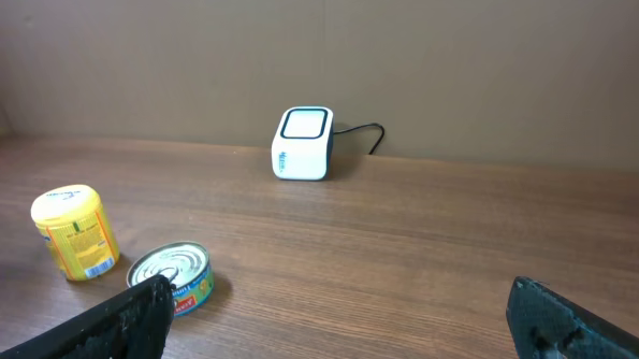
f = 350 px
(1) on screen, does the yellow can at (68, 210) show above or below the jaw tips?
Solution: Above.
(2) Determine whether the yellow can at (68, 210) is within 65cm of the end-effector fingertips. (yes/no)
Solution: Yes
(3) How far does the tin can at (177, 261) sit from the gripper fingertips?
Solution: 29.9cm.
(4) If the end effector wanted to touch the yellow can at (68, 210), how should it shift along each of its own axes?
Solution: Left 26.7cm, down 10.9cm, forward 21.4cm.
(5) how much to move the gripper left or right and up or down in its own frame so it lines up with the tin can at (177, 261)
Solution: Left 16.1cm, down 15.7cm.
